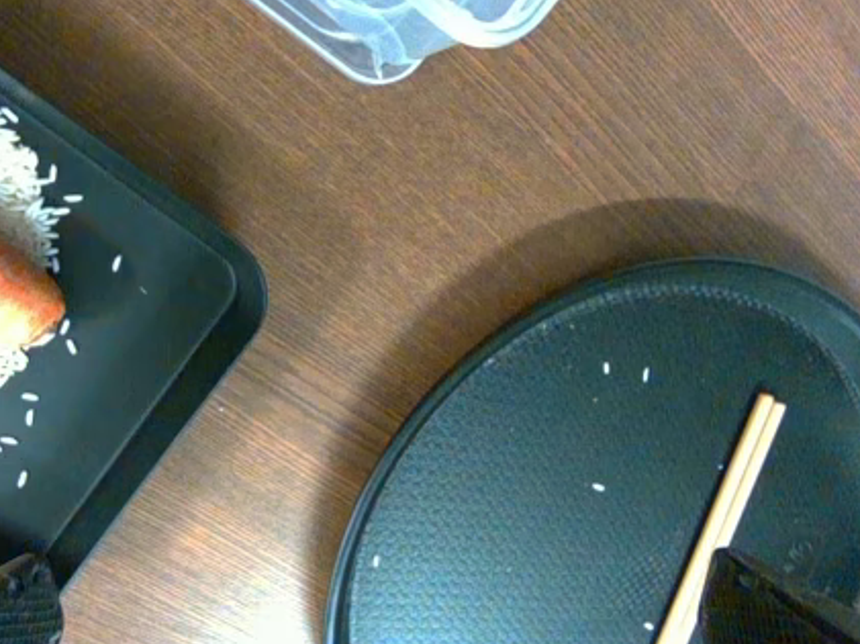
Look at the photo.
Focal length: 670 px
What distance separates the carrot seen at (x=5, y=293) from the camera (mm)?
228 mm.

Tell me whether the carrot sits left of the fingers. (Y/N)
Y.

